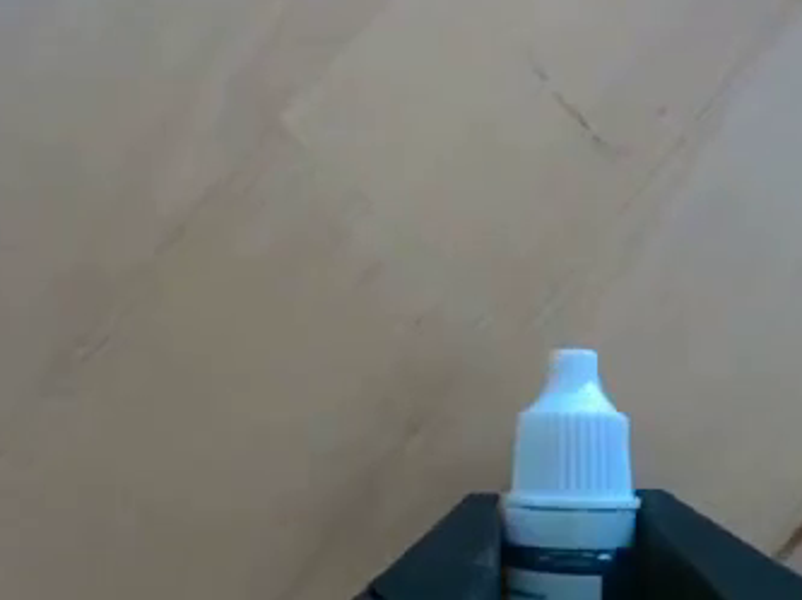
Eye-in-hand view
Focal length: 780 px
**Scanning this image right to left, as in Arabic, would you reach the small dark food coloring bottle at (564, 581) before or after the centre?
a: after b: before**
b

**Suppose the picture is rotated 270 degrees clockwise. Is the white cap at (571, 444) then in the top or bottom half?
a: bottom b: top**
b

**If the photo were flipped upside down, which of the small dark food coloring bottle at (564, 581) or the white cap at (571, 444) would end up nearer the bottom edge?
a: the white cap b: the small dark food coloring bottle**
a

